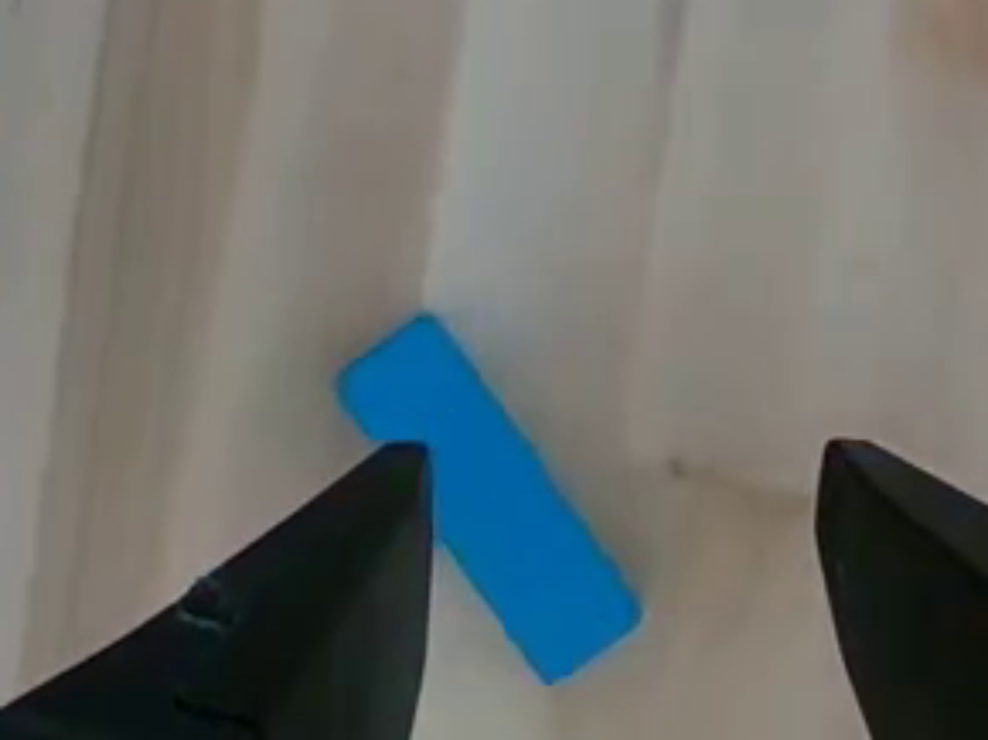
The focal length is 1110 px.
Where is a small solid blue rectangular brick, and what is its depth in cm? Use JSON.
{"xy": [509, 526], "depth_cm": 21.8}
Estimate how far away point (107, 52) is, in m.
0.236
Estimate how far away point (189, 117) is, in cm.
23.5
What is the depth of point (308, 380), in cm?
23.4
